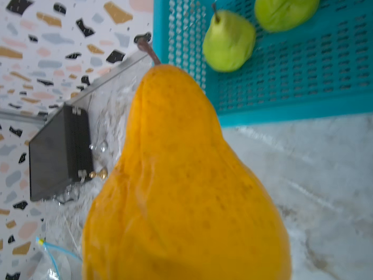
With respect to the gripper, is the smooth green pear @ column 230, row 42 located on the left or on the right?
right

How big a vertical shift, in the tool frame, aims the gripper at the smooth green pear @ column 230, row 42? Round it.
up by 10 cm

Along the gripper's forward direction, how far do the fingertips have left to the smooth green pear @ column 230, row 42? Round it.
19 cm

